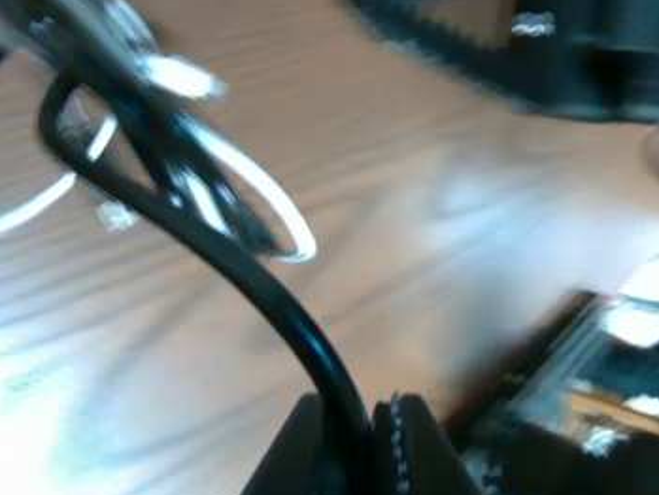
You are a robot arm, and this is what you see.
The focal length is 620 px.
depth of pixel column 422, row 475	6.9cm.
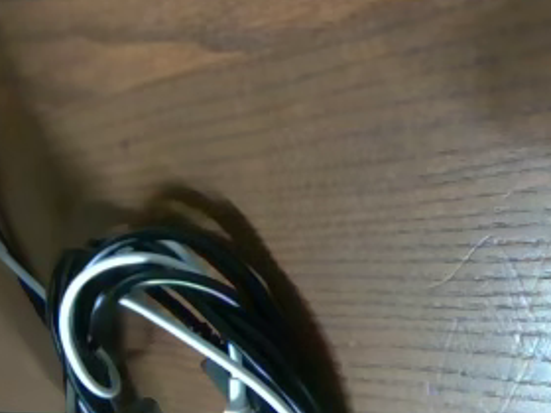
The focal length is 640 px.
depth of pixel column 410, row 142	14.6cm.
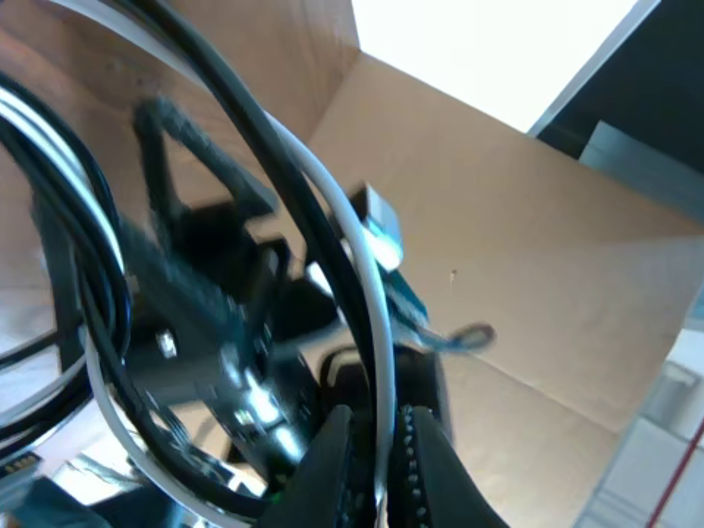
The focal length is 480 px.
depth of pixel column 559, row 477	84.4cm.
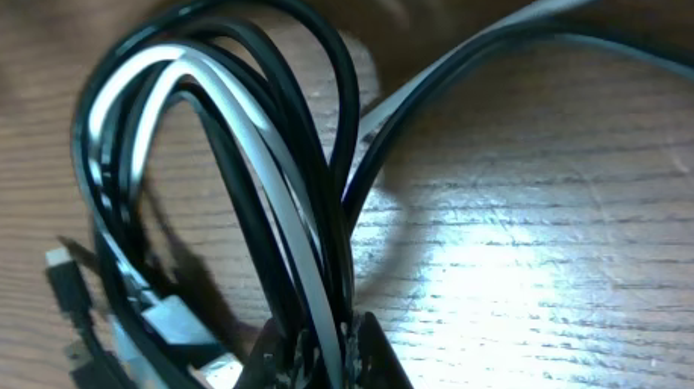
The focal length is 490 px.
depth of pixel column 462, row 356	13.7cm.
